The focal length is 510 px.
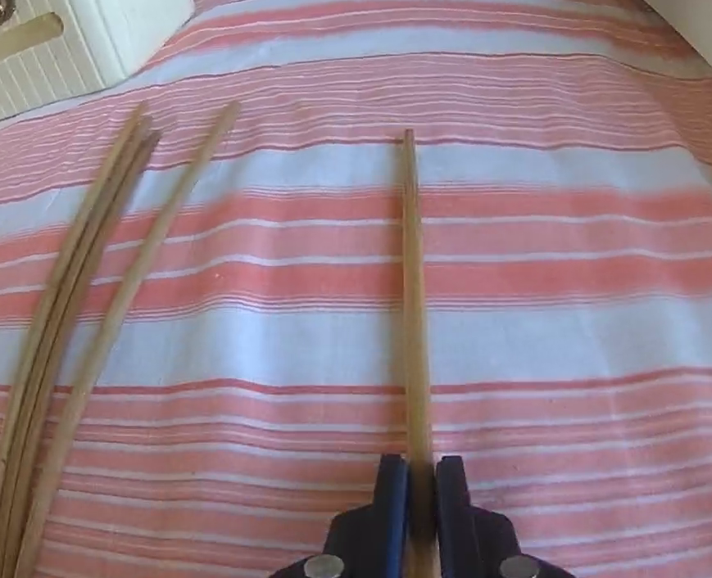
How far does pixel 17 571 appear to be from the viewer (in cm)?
11.2

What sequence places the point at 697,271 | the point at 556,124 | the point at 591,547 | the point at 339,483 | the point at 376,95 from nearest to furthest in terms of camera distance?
the point at 591,547, the point at 339,483, the point at 697,271, the point at 556,124, the point at 376,95

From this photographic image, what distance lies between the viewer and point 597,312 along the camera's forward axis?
0.466 feet

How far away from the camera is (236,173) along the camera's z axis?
0.661 feet

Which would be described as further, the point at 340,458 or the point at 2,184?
the point at 2,184

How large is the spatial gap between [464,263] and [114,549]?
0.139 meters

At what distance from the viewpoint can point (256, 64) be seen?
26.0 cm

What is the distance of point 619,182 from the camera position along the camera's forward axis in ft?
0.572

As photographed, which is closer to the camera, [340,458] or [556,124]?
[340,458]

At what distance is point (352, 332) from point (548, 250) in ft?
0.231

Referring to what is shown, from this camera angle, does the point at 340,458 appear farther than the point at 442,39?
No

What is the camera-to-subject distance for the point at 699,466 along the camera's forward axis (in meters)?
0.107

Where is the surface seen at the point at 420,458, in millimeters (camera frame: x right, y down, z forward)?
(16, 44, 123)

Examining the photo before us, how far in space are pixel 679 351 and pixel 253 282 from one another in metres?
0.137

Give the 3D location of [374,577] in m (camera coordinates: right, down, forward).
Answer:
(0.002, 0.045, 0.070)

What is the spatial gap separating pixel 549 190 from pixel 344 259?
80 millimetres

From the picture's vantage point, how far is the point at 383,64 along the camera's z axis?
0.242m

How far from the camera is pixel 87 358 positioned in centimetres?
15.8

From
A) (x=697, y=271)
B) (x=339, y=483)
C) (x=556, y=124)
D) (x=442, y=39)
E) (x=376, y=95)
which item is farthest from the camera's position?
(x=442, y=39)

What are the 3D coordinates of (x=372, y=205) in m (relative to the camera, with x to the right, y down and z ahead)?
(0.006, -0.030, 0.180)

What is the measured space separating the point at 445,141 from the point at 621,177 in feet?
0.239

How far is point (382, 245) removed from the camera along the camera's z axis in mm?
168

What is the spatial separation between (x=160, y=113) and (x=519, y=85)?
18.4 cm
